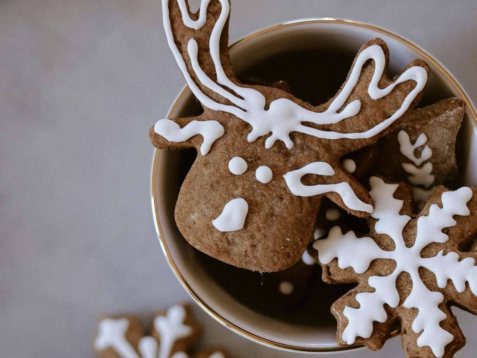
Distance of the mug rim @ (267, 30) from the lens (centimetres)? Approx. 18.7 centimetres.
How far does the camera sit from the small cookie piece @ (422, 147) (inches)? Approx. 7.5 inches.
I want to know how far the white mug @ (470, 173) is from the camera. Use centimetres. Approx. 18.9 centimetres.
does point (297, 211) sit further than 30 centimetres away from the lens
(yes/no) No.
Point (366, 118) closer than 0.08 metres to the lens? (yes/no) No.
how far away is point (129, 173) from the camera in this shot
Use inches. Approx. 9.4 inches.
